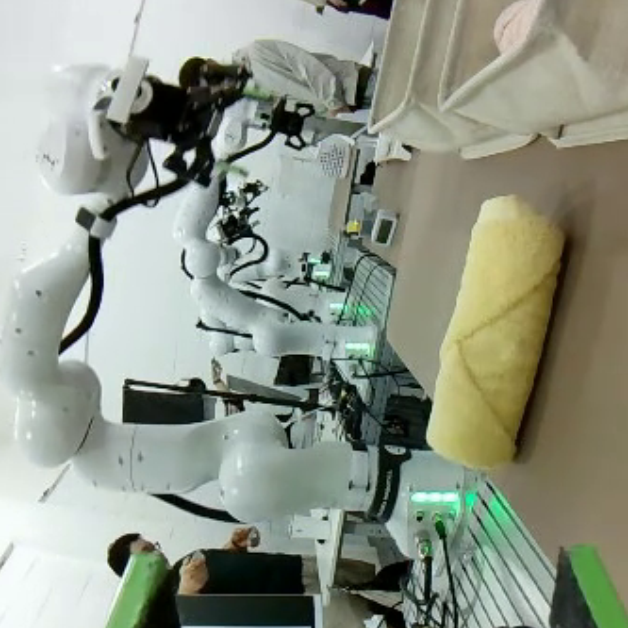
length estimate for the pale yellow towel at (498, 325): 23 cm
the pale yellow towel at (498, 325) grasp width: 8 cm
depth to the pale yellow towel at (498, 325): 54 cm
